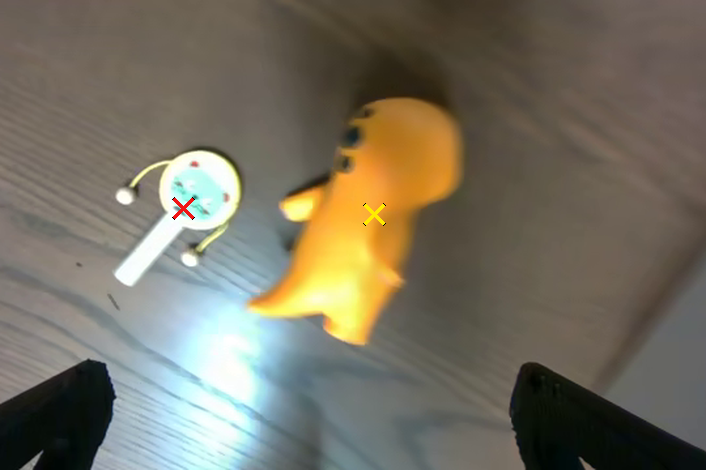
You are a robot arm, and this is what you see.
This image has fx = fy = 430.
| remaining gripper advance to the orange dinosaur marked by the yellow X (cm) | 13 |
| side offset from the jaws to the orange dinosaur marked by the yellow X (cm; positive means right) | +4 |
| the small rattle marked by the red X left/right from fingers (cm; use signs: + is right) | -8 |
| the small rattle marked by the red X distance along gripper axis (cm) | 18 |
